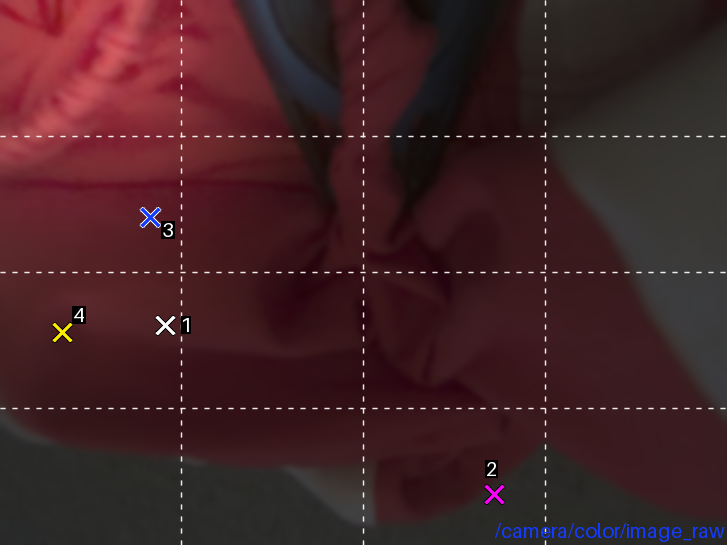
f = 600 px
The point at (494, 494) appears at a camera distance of 4.9in.
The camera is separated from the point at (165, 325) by 3.5in.
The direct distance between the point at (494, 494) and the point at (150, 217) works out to 3.4in.
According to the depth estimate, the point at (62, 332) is 3.3in from the camera.
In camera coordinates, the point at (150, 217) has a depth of 3.5in.
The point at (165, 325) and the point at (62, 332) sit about 0.5in from each other.
